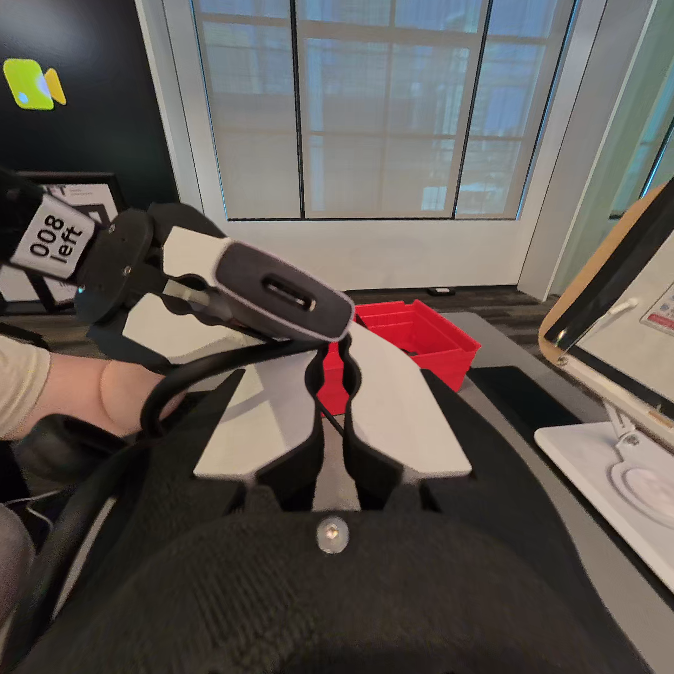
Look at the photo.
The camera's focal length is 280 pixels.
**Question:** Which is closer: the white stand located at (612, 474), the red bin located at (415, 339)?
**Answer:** The white stand.

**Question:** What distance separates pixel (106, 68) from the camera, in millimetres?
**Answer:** 1005 mm.

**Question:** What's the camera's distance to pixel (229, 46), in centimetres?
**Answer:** 213.7 cm.

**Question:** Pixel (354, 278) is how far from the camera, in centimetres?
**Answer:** 304.4 cm.

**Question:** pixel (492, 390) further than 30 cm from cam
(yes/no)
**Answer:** Yes.

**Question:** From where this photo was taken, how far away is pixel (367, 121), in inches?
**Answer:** 97.5 in.

